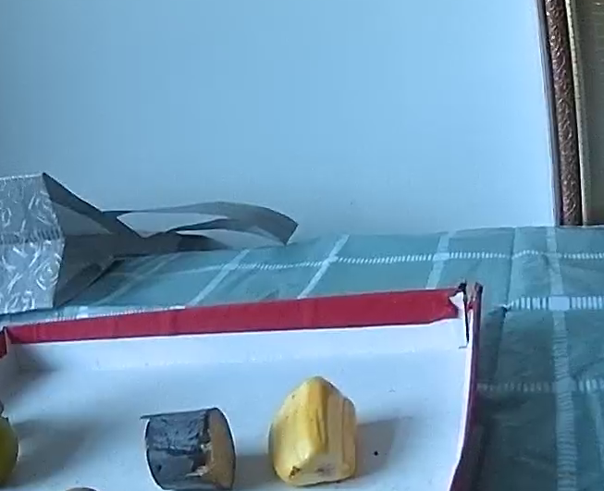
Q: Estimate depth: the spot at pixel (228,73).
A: The depth is 78.9 centimeters.
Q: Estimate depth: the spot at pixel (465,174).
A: The depth is 74.4 centimeters.
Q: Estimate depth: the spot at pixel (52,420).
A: The depth is 37.4 centimeters.
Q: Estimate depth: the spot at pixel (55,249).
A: The depth is 56.9 centimeters.
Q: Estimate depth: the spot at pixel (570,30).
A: The depth is 58.2 centimeters.
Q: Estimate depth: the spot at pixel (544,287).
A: The depth is 44.8 centimeters.
